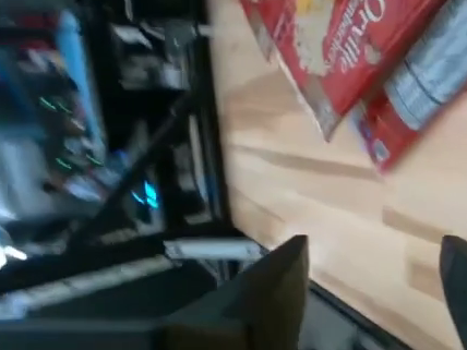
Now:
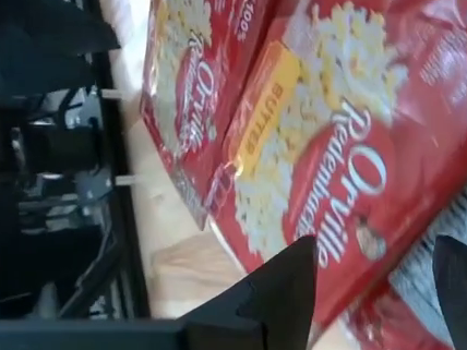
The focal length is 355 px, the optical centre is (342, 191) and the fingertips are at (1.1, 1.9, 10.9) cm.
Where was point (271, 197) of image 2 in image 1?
[317, 27]
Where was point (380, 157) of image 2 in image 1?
out of view
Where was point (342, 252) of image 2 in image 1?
[355, 62]
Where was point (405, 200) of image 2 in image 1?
[395, 22]
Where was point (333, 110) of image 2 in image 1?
out of view
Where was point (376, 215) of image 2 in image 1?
[377, 35]
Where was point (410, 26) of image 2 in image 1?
out of view
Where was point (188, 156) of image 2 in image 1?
out of view
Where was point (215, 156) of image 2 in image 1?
out of view
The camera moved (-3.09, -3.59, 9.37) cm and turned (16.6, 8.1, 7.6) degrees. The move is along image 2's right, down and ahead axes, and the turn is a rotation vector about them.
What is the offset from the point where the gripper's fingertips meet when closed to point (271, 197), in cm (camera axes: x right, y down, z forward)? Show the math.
Same point in image 1: (317, 27)
Lens distortion: small
With the camera's turn undone = (317, 27) rotated by (-16.6, -8.1, -7.6) degrees = (256, 145)
Parallax in y = 145 − 197 = -52 px
Pixels from centre = 145 − 191 = -46 px
Depth = (focal length × move down − pixels from centre × move ahead) ÷ parallax = (355 × (-3.59) − (-46) × 9.37) ÷ (-52) = (-1274.45 − (-431.02)) ÷ (-52) = -843.43 ÷ (-52) = 16.2 cm
Right of the camera = (x − centre x) × depth ÷ focal length = (271 − 342) × 16.2 ÷ 355 = -3.2 cm
Down from the camera = (y − centre y) × depth ÷ focal length = (197 − 191) × 16.2 ÷ 355 = 0.3 cm
Offset = (right, down, depth) − fingertips = (-3.2, 0.3, 16.2) − (1.1, 1.9, 10.9) = (-4.3, -1.6, 5.3) cm
Between the fingers? no
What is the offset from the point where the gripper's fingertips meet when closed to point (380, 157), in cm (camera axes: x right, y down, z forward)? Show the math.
Same point in image 1: out of view, so can't triangulate
Depth by eye ≈ 11.4 cm
Right of the camera = (x − centre x) × depth ÷ focal length = (380 − 342) × 11.4 ÷ 355 = 1.2 cm
Down from the camera = (y − centre y) × depth ÷ focal length = (157 − 191) × 11.4 ÷ 355 = -1.1 cm
Offset = (right, down, depth) − fingertips = (1.2, -1.1, 11.4) − (1.1, 1.9, 10.9) = (0.1, -3.0, 0.5) cm
Between the fingers? no
